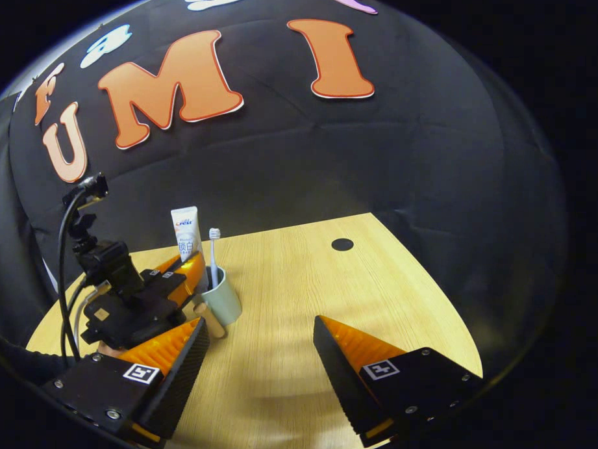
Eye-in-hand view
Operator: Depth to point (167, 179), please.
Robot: 45.1 centimetres
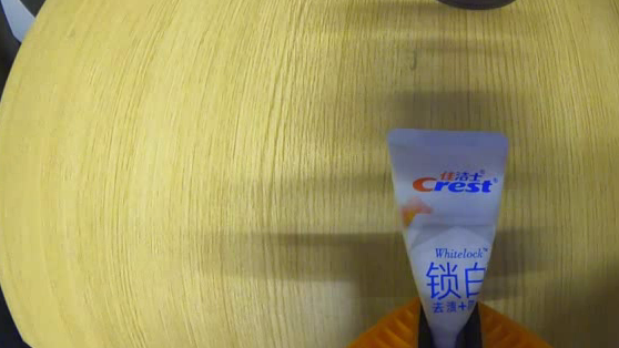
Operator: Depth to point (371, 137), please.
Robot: 20.1 centimetres
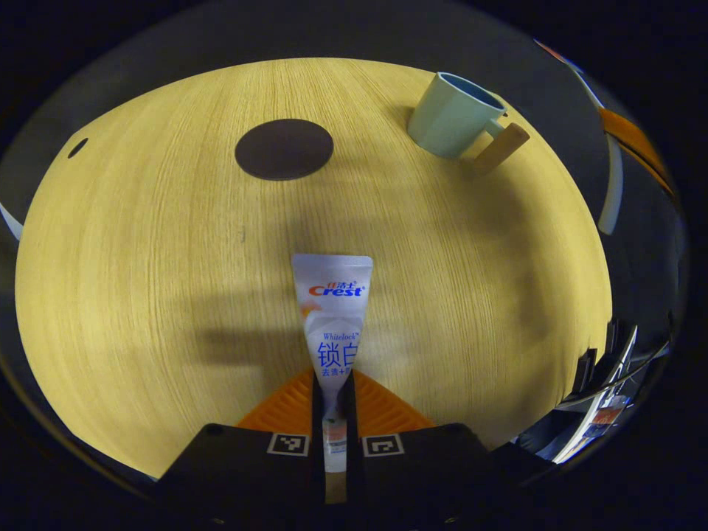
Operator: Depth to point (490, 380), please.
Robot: 17.0 centimetres
